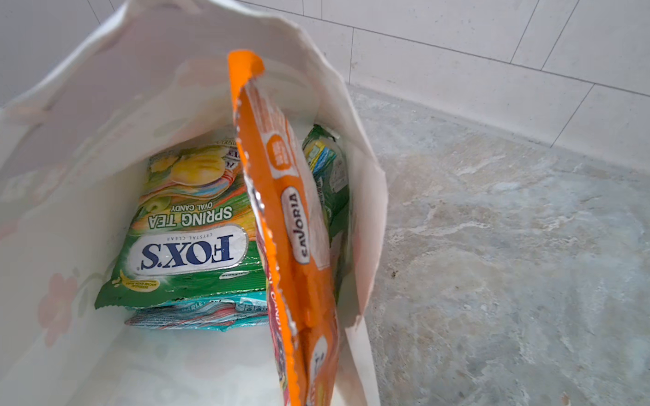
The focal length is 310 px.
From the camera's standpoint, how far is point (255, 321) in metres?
0.250

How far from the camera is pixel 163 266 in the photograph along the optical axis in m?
0.227

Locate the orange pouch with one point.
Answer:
(287, 220)

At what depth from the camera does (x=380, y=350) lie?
29.6 centimetres

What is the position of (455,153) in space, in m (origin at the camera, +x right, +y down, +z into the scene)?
(0.180, -0.060, 0.467)

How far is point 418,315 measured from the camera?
1.047 feet

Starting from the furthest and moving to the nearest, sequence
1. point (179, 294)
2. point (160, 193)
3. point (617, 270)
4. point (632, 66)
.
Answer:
point (632, 66) > point (617, 270) > point (160, 193) > point (179, 294)

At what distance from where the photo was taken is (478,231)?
15.14 inches

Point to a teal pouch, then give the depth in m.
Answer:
(201,313), 0.245 m

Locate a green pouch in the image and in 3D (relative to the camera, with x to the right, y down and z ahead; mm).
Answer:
(187,239), at (-110, 28, 236)

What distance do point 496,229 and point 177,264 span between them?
0.354 m

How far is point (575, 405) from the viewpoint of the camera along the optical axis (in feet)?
0.883

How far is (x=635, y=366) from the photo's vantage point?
0.291 m

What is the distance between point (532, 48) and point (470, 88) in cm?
8.2

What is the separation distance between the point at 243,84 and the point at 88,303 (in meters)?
0.220

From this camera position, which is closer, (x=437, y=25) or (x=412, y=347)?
(x=412, y=347)

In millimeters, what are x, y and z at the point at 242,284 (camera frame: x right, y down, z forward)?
(-63, 58, 224)

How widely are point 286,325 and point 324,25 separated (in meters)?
0.577

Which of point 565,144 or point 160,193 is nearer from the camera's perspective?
point 160,193

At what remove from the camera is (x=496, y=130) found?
50.4 centimetres
